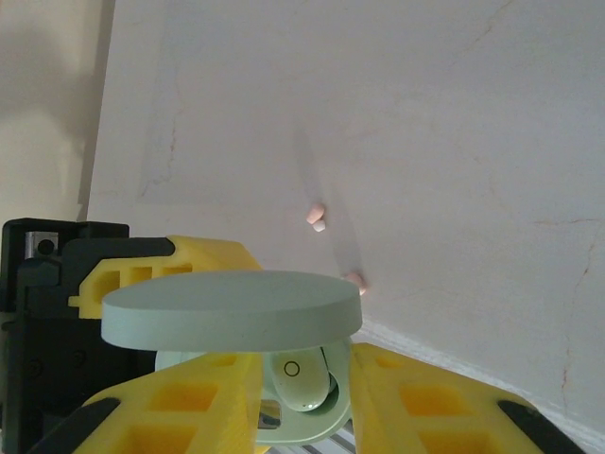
Please report the distance between the lens and the spot at (252, 112).
Its depth is about 41.5 centimetres.
Which one is less deep in the scene, the spot at (173, 78) or the spot at (284, 375)?
I'd say the spot at (284, 375).
what is distance of the spot at (137, 151) to the camera
Approximately 54.3 centimetres.
